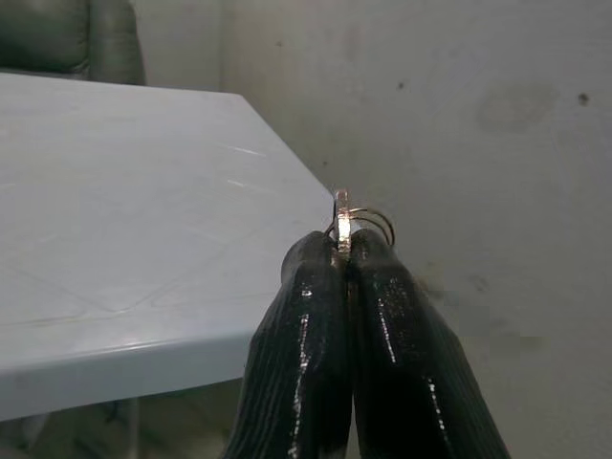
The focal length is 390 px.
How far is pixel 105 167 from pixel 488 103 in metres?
0.430

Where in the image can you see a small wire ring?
(371, 218)

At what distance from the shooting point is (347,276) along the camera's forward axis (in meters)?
0.081

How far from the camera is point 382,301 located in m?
0.066

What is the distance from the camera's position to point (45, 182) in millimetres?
397

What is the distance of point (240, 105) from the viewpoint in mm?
832

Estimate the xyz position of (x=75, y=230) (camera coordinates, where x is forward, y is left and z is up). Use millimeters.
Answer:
(324, 189, -7)

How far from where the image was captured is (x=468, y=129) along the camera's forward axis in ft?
1.458

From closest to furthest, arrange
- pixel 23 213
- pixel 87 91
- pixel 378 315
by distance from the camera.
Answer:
pixel 378 315 → pixel 23 213 → pixel 87 91

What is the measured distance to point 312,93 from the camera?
0.842 metres

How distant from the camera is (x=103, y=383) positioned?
0.213m

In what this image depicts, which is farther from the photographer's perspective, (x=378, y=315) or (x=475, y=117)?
(x=475, y=117)

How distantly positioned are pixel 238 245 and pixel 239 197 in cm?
9.8

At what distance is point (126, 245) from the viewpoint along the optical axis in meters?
0.313

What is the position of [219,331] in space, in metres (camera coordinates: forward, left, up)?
(0.242, 0.052, -0.068)

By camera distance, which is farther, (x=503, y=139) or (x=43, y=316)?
(x=503, y=139)

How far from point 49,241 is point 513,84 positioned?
44.3 cm

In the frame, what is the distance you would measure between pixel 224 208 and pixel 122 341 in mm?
185
